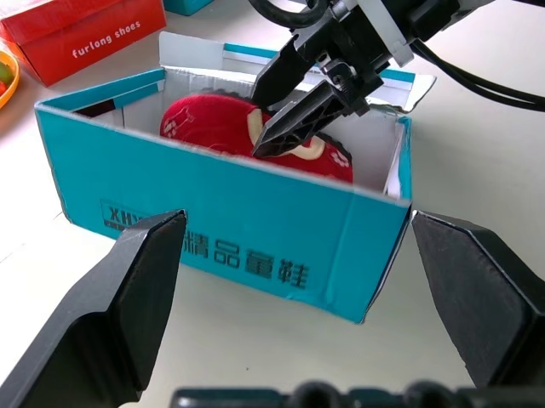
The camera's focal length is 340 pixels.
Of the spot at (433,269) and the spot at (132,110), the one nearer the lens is the spot at (433,269).
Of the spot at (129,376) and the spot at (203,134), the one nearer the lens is the spot at (129,376).
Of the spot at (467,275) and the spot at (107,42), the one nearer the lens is the spot at (467,275).
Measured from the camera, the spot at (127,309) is 6 cm away.
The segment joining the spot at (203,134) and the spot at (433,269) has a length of 20 cm.
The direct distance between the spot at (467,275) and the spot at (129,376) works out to 8 cm.
